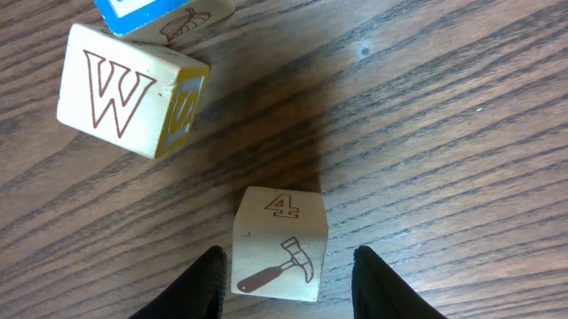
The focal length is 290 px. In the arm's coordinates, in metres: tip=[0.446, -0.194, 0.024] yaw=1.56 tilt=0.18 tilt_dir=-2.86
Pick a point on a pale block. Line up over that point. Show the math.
Pale block: at (279, 244)
Going straight down, the gripper lands at: (282, 261)
Error right in the picture ≈ -0.001 m
Error up in the picture ≈ 0.009 m
Picture right, in the arm's axes = (cos(yaw), sin(yaw)) = (cos(1.56), sin(1.56)) = (0.011, 1.000)
Picture up, in the arm's axes = (-sin(yaw), cos(yaw)) = (-1.000, 0.011)
Move = error right × picture right + error up × picture up = -0.001 × (0.011, 1.000) + 0.009 × (-1.000, 0.011) = (-0.009, -0.001) m
Target = tip + move = (0.446, -0.194) + (-0.009, -0.001) = (0.437, -0.195) m
Distance to move = √((-0.009)² + (-0.001)²) = 0.009 m
Already lined up (within 0.02 m)? 0.009 < 0.02, so yes
